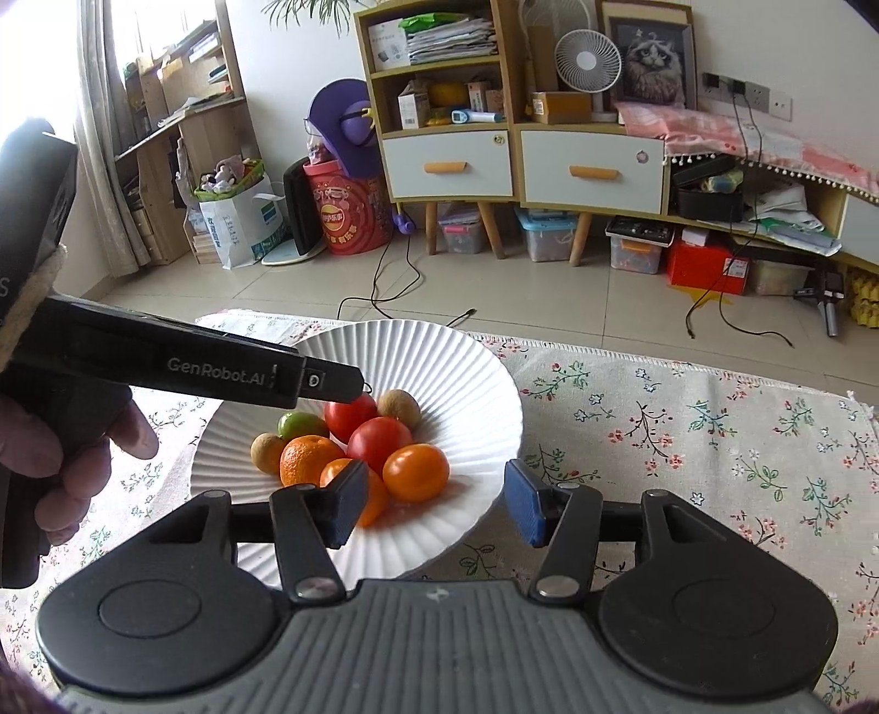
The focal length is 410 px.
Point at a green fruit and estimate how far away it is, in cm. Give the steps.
Location: (300, 423)
Endpoints: (277, 428), (325, 422)
Apparent size = √((325 - 277)² + (428 - 422)²) = 48 px
Real size ≈ 3.1 cm
Distance from the camera = focal length · real size / apparent size = 410 · 3.1 / 48 = 26.5 cm
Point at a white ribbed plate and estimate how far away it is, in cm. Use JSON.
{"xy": [440, 357], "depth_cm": 28.2}
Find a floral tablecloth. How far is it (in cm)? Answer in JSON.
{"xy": [715, 438], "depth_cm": 22.9}
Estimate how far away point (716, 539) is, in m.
0.063
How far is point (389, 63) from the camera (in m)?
0.871
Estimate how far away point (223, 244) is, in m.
1.441
